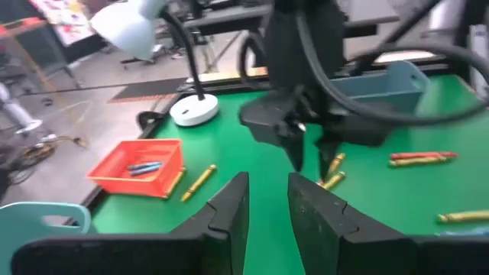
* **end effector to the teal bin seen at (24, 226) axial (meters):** 0.176
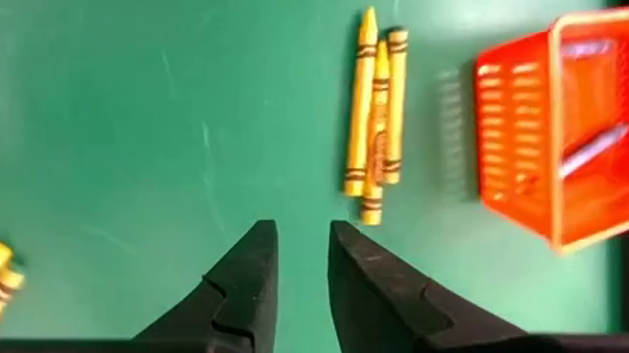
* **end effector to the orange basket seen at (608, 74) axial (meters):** 0.208
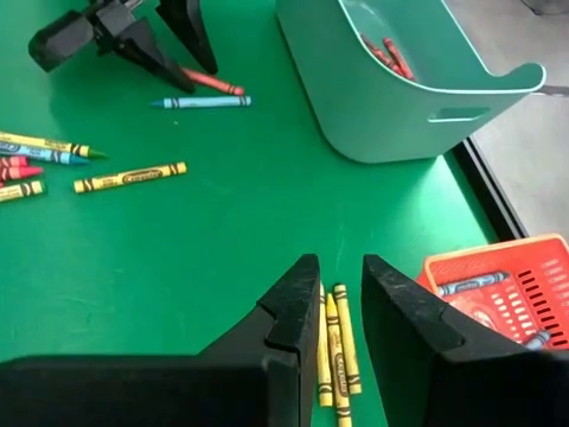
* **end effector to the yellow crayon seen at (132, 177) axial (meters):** 0.182
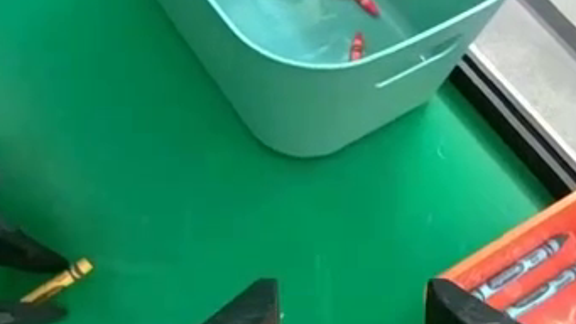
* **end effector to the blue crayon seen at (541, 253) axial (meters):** 0.223
